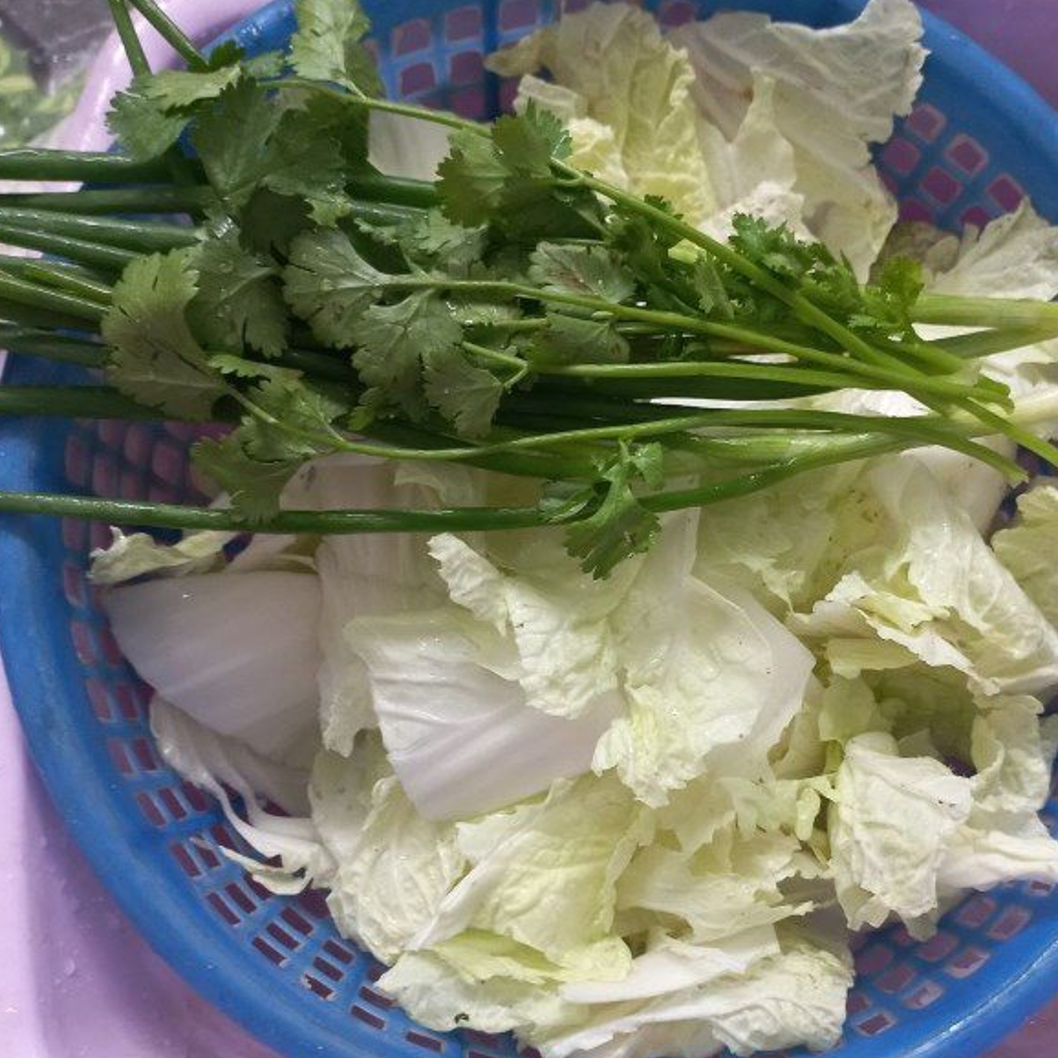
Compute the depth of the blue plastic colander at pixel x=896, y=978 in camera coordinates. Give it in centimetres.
48.7 centimetres
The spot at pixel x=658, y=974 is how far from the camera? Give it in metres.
0.464 metres
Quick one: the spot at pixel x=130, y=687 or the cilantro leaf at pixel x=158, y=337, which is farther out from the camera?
the spot at pixel x=130, y=687
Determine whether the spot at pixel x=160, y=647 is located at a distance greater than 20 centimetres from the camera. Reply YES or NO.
YES
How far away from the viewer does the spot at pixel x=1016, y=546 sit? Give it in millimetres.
478 millimetres
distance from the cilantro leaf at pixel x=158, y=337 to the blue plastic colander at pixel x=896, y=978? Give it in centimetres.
23.6 centimetres
